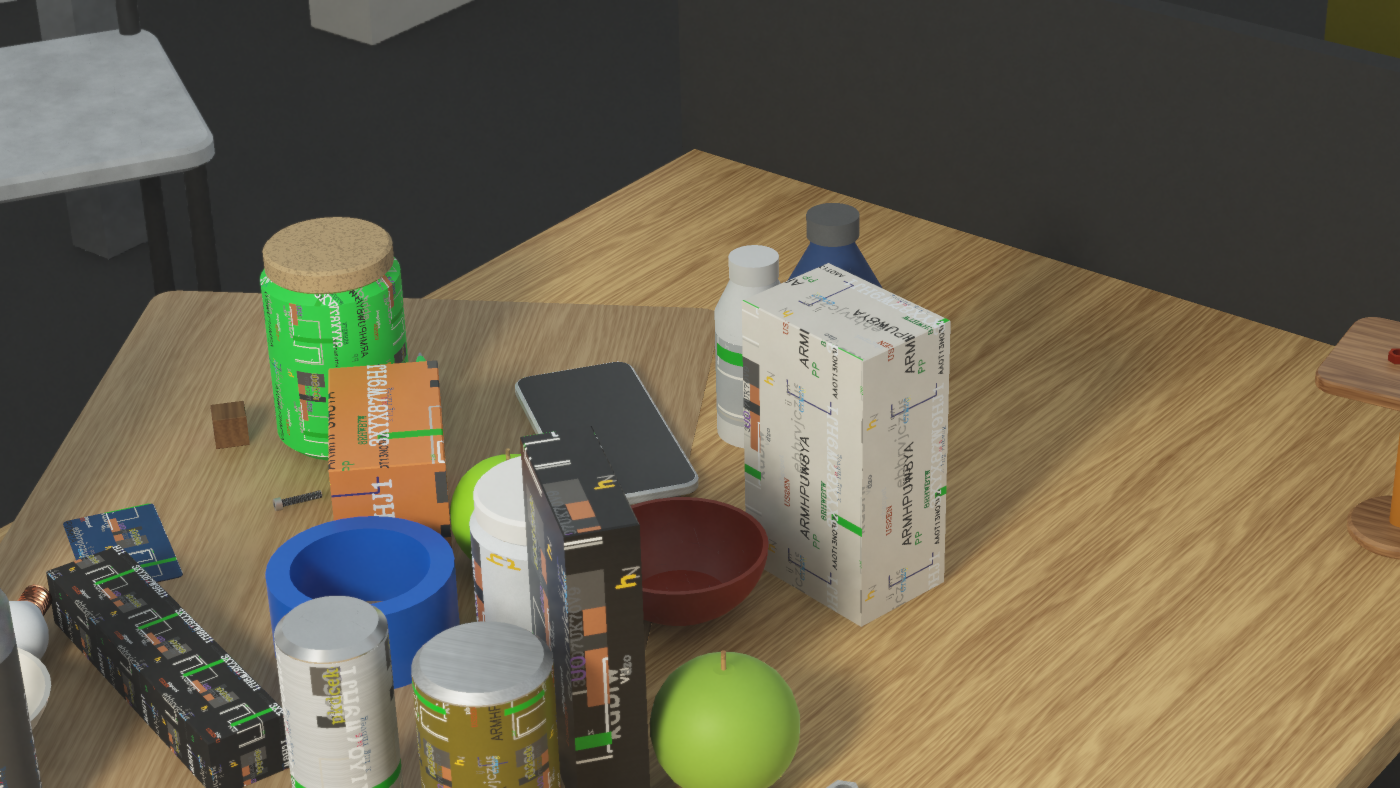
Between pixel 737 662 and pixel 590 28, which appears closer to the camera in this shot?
pixel 737 662

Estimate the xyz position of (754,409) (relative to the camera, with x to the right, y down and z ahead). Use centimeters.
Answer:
(3.0, 0.9, 151.0)

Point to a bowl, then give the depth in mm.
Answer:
(697, 558), 1551 mm

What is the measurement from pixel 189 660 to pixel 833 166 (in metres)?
0.725

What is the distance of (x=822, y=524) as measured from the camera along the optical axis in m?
1.499

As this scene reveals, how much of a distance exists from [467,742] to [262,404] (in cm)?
52.7

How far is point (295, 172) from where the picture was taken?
14.027 ft

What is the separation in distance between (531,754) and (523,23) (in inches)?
142.52

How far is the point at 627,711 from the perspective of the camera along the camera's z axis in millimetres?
1332

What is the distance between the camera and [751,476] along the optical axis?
1534mm

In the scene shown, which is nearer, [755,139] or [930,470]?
[930,470]

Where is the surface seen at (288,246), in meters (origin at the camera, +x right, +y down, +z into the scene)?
(-0.246, -0.088, 1.637)

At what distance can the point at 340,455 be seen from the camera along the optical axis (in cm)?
152.8

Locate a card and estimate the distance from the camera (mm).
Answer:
(130, 535), 1601 mm

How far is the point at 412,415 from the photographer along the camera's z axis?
156.5 cm

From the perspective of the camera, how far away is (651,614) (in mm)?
1482

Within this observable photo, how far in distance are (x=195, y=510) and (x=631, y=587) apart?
0.423 metres

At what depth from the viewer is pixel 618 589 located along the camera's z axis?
129.6cm

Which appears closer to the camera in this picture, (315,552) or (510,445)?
(315,552)
